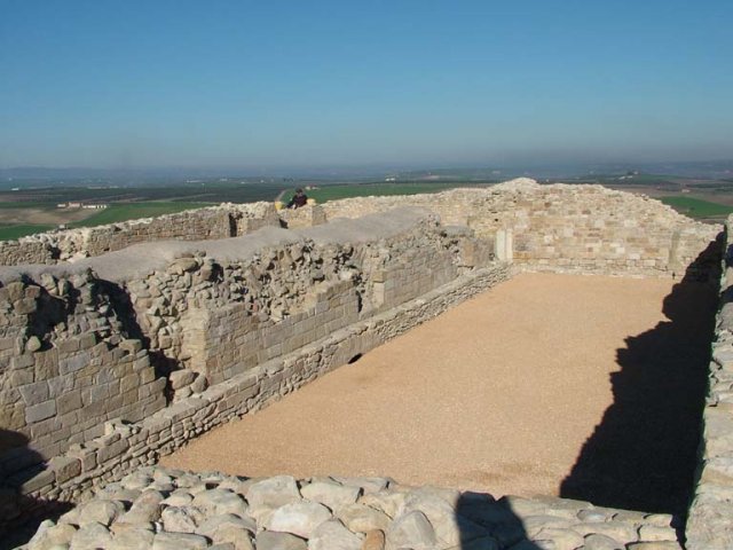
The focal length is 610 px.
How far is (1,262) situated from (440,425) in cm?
789

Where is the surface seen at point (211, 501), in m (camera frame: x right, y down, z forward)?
(-1.09, 1.59, 4.28)

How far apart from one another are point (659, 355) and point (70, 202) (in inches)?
1801

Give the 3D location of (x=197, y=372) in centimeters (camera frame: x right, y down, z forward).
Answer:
(-212, 123, 766)

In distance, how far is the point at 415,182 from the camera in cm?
7825

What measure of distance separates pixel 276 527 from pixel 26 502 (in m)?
2.90

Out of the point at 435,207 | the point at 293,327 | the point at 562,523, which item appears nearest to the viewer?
the point at 562,523

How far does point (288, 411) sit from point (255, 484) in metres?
3.72

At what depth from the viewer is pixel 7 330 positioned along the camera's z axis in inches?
221

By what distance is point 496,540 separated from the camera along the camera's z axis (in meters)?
3.55

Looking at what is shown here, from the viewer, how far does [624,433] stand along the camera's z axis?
23.8ft

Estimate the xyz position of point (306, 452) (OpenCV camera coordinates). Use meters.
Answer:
(-0.70, 2.05, 7.06)

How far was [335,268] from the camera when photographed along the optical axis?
10.5m

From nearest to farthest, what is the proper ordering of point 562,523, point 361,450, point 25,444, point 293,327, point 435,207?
point 562,523 < point 25,444 < point 361,450 < point 293,327 < point 435,207

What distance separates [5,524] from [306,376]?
4.50 metres

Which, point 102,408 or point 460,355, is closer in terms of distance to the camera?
point 102,408

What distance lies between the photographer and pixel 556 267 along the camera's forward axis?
1731cm

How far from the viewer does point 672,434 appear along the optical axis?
7172 mm

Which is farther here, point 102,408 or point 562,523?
point 102,408

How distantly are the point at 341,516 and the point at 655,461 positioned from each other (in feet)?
13.9

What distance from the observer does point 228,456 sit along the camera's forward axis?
693 cm

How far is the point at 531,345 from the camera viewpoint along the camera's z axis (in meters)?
10.8

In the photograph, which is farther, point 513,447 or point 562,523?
point 513,447
